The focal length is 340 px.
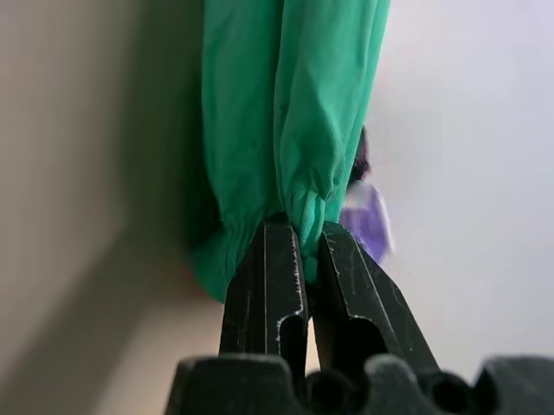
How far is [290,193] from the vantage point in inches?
3.16

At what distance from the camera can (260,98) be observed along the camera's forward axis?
0.310ft

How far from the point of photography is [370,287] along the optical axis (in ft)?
0.214

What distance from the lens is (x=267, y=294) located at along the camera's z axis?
0.202 feet

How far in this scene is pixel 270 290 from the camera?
6.2cm

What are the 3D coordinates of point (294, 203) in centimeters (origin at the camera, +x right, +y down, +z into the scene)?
(0.5, 0.0, 7.9)

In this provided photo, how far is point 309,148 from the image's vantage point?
7.8cm

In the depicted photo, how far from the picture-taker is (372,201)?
50.9 centimetres

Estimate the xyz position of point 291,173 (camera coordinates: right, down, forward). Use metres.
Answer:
(0.004, -0.008, 0.080)

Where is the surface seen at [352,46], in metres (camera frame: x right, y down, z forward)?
(0.017, -0.035, 0.075)

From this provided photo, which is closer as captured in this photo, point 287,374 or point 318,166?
point 287,374

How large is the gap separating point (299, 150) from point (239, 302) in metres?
0.036

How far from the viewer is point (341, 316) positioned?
0.198 feet

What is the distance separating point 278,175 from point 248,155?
19 millimetres

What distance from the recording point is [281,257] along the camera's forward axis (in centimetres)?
6.9

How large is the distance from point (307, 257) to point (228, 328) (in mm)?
24

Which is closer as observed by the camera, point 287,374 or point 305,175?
point 287,374

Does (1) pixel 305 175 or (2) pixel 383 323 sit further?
(1) pixel 305 175

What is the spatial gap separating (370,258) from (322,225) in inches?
0.51
